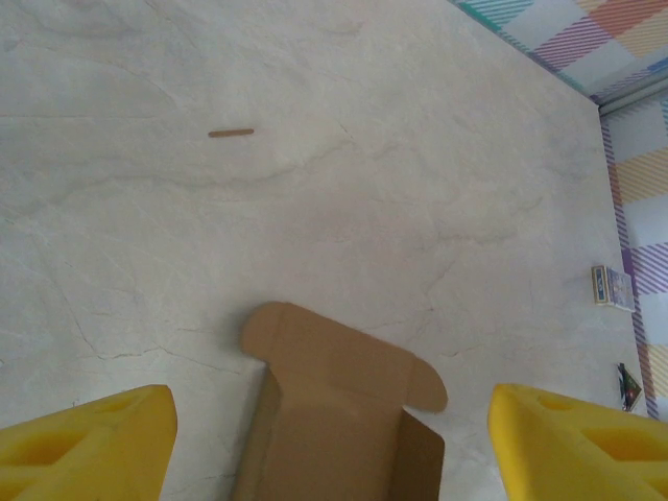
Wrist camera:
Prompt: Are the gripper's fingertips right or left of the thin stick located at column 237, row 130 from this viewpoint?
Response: right

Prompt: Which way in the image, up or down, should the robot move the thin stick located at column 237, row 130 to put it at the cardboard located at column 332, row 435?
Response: down

